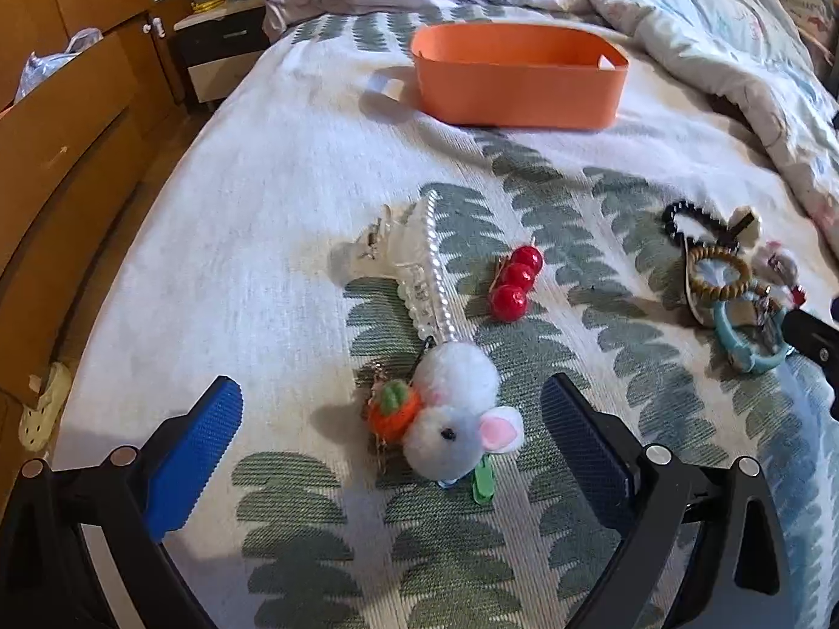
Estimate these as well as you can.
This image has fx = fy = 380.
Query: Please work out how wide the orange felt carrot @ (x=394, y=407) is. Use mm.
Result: approximately 17mm
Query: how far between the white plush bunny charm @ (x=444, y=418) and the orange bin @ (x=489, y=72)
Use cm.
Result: approximately 25.5cm
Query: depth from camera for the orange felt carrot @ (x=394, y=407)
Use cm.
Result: approximately 12.9cm
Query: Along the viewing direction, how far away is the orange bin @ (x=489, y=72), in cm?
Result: approximately 25.8cm
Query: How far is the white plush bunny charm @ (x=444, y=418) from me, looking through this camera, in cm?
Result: approximately 12.5cm
